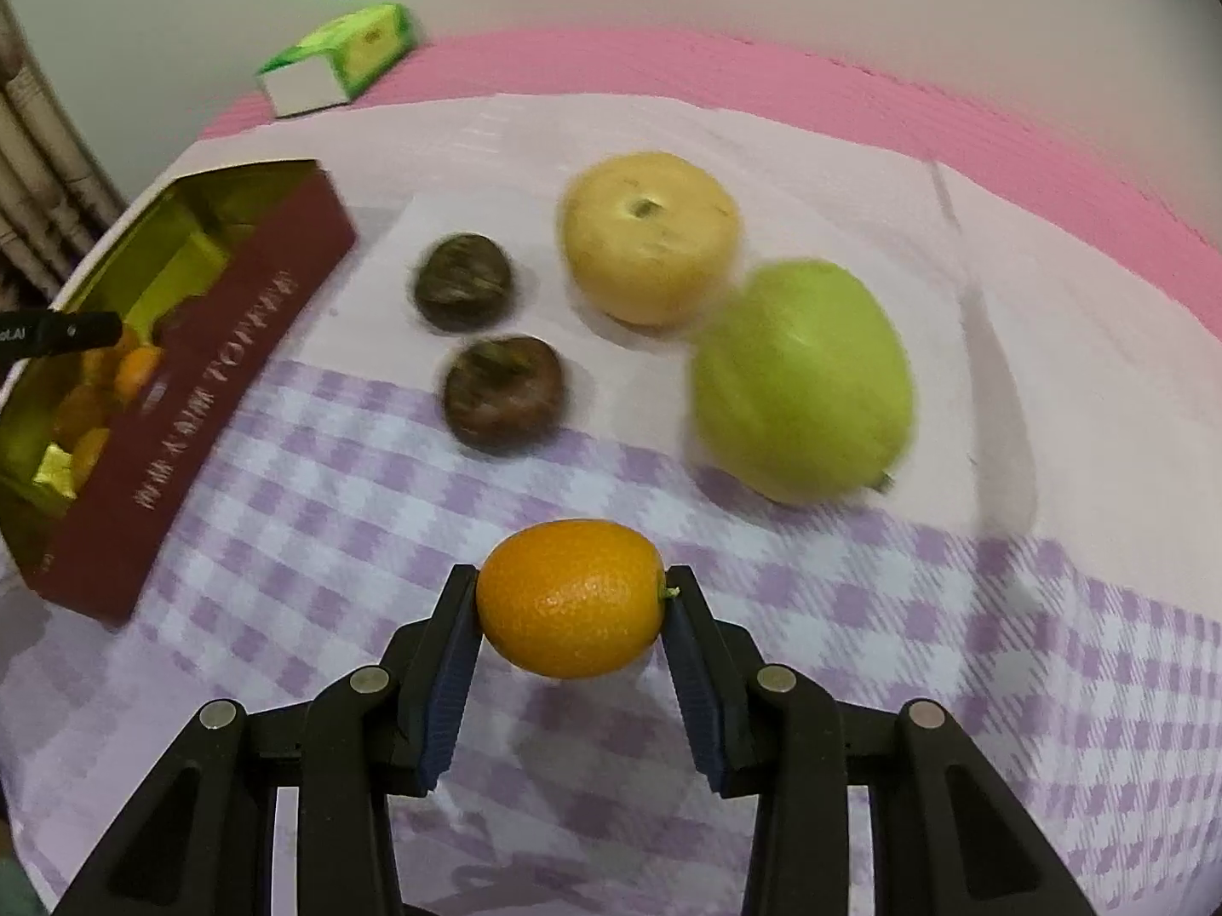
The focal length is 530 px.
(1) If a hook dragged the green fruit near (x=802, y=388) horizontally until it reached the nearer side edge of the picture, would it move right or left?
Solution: right
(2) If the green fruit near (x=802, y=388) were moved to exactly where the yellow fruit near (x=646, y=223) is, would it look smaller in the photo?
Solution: yes
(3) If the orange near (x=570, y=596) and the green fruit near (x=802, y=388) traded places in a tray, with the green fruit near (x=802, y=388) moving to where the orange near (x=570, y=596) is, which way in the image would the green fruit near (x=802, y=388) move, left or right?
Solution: left
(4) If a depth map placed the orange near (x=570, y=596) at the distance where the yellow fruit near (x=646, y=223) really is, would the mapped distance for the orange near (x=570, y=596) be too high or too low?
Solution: too high
